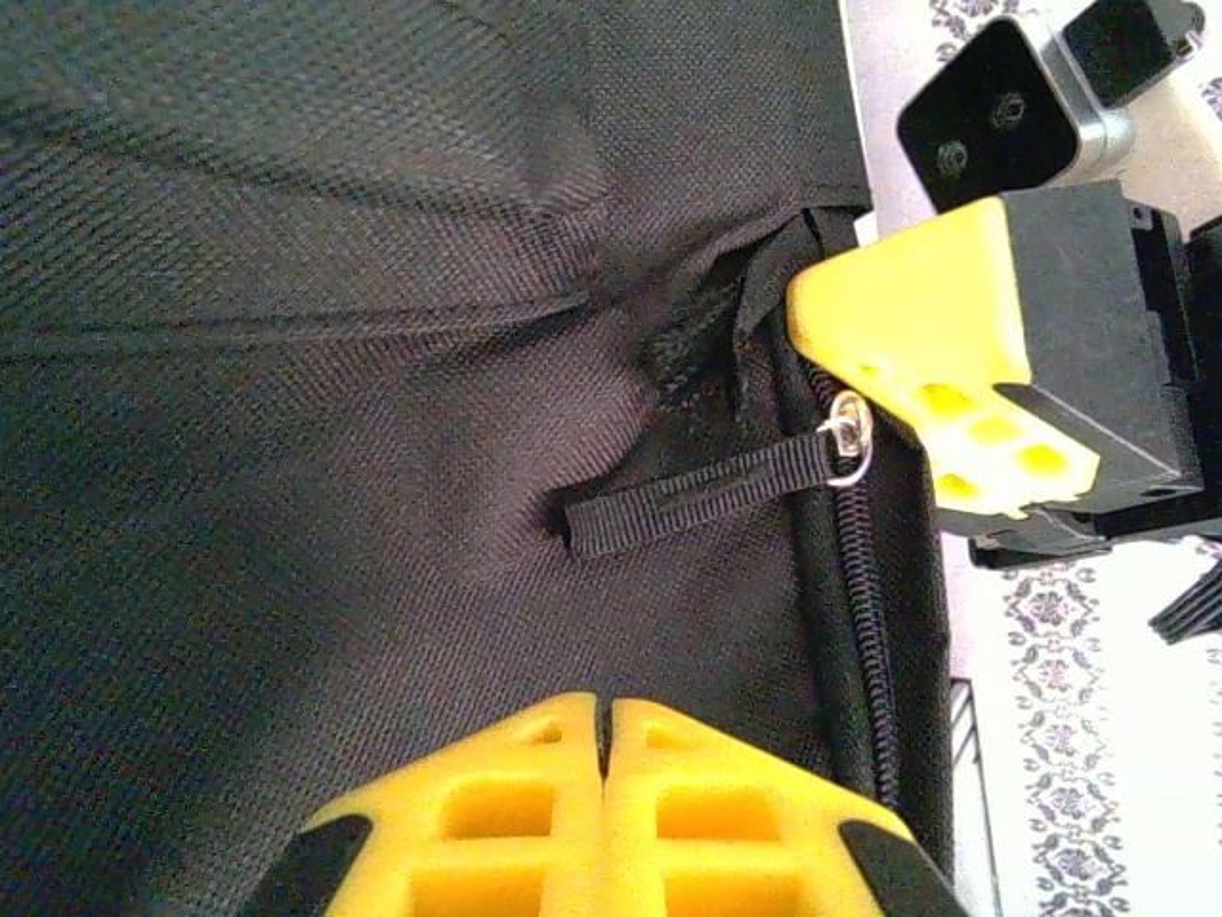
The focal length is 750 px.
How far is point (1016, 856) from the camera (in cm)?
68.3
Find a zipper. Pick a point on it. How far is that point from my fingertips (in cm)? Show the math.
Where the fingertips would meet: at (604, 739), depth ≈ 9.4 cm
Zipper: at (850, 421), depth ≈ 13.6 cm
Forward = object depth - fingertip depth = 13.6 - 9.4 = 4.2 cm
Right of the fingertips ≈ 4.5 cm
Down from the fingertips ≈ -4.2 cm
Distance = sqrt(forward^2 + right^2 + down^2) = sqrt(4.2^2 + 4.5^2 + (-4.2)^2) = 7.5 cm
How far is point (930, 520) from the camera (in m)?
0.140
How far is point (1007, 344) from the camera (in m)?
0.119
